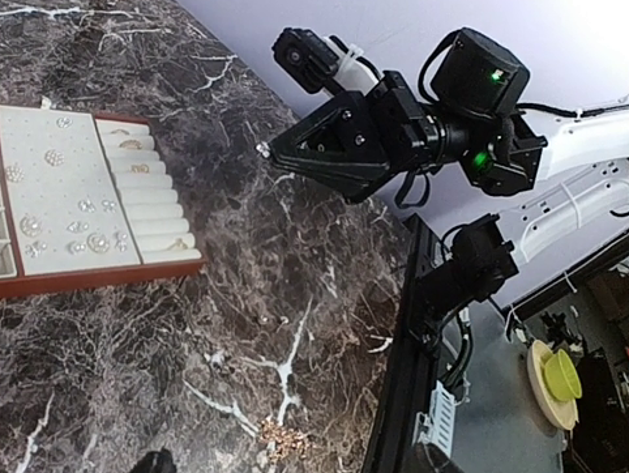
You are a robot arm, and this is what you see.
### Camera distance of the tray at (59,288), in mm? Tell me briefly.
Seen from the camera, the tray at (59,288) lies at a depth of 260 mm.

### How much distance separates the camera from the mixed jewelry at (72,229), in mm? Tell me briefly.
Seen from the camera, the mixed jewelry at (72,229) lies at a depth of 272 mm.

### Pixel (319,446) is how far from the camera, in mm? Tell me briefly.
In camera coordinates, pixel (319,446) has a depth of 348 mm.

